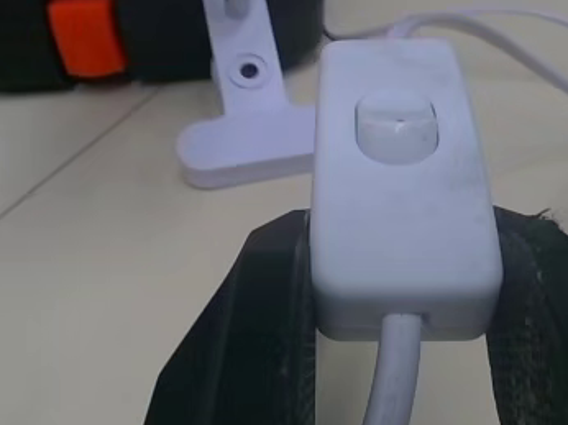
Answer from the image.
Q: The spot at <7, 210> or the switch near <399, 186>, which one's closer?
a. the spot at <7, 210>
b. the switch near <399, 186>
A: b. the switch near <399, 186>
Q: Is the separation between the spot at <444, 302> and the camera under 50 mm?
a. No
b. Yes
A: a. No
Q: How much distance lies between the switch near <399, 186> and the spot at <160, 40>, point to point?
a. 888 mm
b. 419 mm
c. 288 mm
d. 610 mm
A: c. 288 mm
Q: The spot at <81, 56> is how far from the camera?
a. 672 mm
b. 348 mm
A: b. 348 mm
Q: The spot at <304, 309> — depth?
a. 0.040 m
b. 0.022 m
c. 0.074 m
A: c. 0.074 m
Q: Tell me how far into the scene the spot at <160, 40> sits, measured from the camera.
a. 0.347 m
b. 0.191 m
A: a. 0.347 m
